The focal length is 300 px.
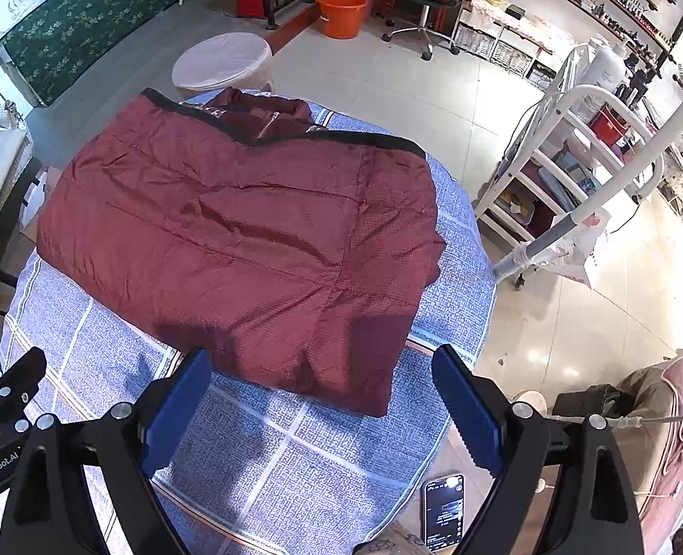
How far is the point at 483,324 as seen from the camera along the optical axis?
332 mm

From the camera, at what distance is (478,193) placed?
117.8 centimetres

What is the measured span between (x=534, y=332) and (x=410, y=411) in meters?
1.009

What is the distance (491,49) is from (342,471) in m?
2.299

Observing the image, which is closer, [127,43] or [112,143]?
[112,143]

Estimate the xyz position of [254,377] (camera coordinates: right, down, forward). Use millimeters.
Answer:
(-79, 93, 261)

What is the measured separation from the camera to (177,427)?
0.253ft

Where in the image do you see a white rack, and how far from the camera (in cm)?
[568,167], 66.4 cm

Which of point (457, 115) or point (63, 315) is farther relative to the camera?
point (457, 115)

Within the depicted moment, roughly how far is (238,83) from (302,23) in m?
1.327

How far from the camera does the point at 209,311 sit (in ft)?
0.850

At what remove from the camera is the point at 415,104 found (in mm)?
1308

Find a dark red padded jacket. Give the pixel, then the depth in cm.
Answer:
(243, 250), 27.7 cm

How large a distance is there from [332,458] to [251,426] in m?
0.094

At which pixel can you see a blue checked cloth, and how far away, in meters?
(302, 462), 0.281 meters

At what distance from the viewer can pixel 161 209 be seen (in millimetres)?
284

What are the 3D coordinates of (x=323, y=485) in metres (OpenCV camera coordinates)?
(-0.015, 0.228, 0.272)

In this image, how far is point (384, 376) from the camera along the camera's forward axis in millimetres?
243

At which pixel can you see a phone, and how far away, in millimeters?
[443, 511], 411 millimeters

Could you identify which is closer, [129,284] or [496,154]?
[129,284]

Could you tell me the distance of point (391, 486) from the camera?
0.272 m
